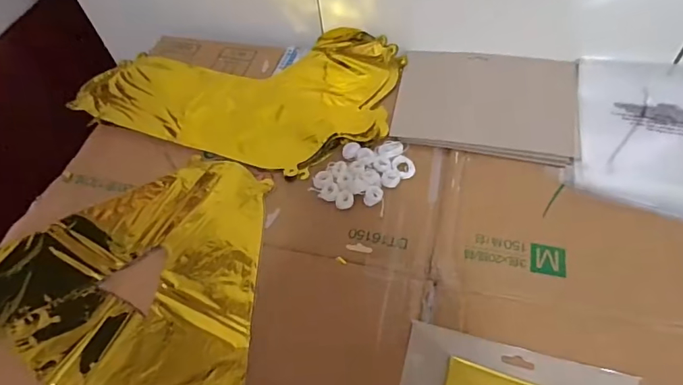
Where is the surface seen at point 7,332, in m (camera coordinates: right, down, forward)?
(-0.347, 0.146, 0.488)

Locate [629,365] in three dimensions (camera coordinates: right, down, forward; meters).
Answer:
(0.252, 0.151, 0.411)

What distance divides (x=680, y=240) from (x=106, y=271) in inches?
23.57

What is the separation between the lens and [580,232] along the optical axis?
19.16 inches

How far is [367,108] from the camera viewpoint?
0.608 metres

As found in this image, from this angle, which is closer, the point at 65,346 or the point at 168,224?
the point at 65,346

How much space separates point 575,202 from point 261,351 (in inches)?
14.23

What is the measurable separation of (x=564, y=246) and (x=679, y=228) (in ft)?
0.398

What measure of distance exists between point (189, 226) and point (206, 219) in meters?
0.020

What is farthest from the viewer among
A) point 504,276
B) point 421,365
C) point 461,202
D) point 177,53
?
point 177,53

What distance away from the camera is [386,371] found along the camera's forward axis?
0.423 m

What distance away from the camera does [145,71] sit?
2.286ft

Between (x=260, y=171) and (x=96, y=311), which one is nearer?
(x=96, y=311)

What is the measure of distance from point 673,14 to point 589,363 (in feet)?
1.421

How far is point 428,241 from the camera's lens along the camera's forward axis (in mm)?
498

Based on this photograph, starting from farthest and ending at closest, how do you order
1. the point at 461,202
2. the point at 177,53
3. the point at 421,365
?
the point at 177,53 > the point at 461,202 > the point at 421,365

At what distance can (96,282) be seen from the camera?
501mm

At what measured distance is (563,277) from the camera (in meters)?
0.463

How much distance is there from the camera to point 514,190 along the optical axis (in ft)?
1.729

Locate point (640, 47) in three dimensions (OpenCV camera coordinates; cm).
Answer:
(38.8, -18.7, 60.8)

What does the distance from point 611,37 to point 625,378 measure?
439 mm

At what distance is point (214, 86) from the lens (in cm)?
65.1
